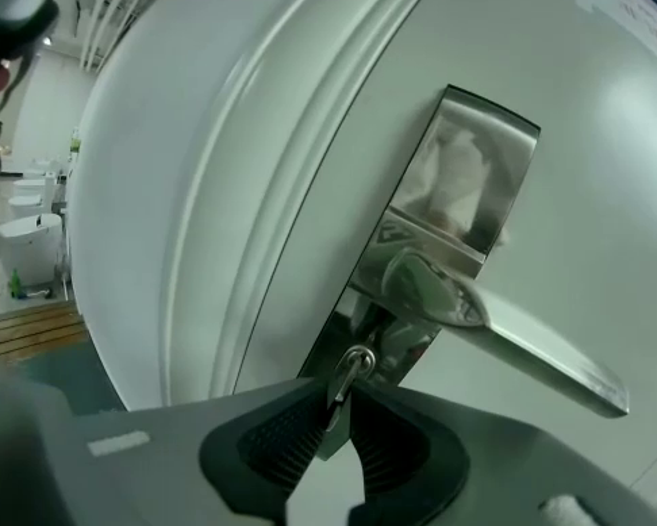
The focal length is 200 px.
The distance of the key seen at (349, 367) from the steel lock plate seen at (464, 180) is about 6 inches.
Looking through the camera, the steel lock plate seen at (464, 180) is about 4 inches away.
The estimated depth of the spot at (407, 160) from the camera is 5 inches.
